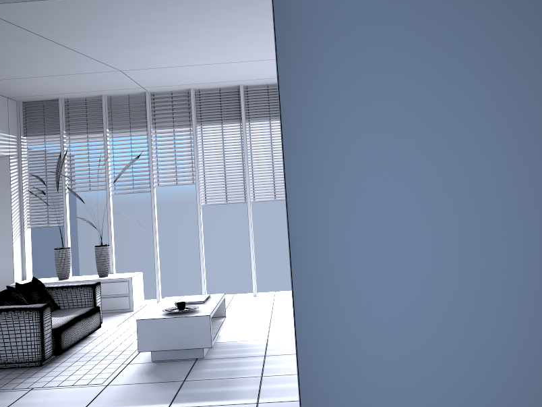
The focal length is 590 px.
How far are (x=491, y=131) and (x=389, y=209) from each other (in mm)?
505

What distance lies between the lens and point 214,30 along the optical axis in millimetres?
5774

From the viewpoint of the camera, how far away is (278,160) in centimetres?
865

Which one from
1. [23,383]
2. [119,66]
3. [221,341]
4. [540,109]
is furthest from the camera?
[119,66]

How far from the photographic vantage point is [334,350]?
2.35 m

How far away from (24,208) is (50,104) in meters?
1.56

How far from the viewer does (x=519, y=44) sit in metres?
2.31

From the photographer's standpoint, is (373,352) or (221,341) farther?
(221,341)

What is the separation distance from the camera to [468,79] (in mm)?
2321

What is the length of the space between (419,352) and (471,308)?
264 mm

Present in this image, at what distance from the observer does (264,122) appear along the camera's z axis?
8.67 meters

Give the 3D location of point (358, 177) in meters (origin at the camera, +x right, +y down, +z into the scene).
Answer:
(0.35, -0.10, 2.34)

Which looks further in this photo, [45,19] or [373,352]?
[45,19]

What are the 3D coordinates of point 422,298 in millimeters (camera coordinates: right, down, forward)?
(586, 365, 2334)

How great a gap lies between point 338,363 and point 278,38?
4.26 feet

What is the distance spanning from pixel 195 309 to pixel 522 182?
369 cm

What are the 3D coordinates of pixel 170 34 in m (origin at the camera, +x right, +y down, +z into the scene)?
(-1.00, -1.68, 5.79)

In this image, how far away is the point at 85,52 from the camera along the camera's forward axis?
6250 millimetres

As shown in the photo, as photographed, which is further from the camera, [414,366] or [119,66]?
[119,66]

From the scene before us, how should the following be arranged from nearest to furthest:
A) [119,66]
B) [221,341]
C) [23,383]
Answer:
[23,383] < [221,341] < [119,66]

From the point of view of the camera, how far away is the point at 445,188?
2.33 m

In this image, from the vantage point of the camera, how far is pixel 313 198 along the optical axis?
7.69ft

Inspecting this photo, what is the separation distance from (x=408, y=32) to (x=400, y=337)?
120 cm
